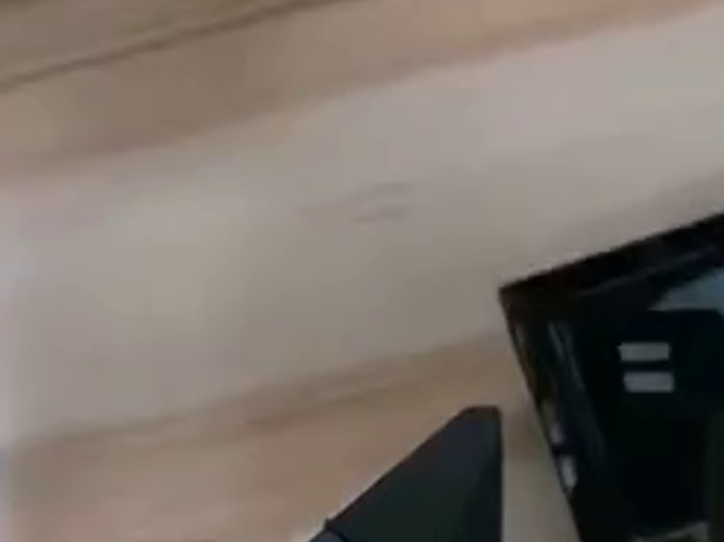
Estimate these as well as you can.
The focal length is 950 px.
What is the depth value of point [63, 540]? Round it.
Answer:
13 centimeters from the camera.
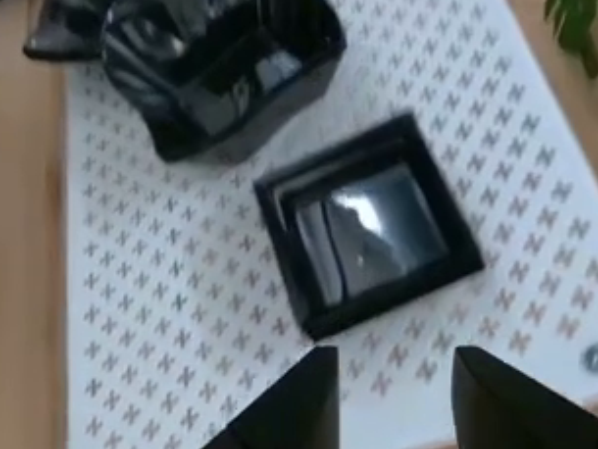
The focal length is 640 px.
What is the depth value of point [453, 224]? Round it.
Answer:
20 centimeters from the camera.
